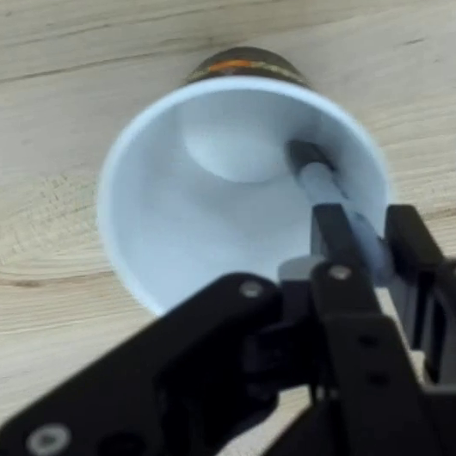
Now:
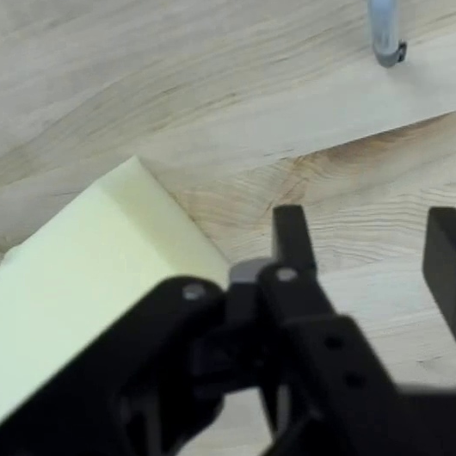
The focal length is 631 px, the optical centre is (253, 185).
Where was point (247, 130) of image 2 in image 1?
out of view
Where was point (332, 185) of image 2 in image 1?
out of view
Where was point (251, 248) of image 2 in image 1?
out of view
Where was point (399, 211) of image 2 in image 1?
out of view
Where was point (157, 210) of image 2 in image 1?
out of view
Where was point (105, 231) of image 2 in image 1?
out of view
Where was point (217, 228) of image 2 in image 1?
out of view
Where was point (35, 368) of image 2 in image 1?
out of view
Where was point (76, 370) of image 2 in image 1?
on the gripper
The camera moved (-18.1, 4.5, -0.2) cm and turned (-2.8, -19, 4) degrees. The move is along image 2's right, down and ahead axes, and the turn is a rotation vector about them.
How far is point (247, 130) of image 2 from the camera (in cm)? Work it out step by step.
Match in image 1: out of view, so can't triangulate
Estimated depth ≈ 39.1 cm
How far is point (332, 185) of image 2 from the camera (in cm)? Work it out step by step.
Match in image 1: out of view, so can't triangulate
Estimated depth ≈ 39.3 cm
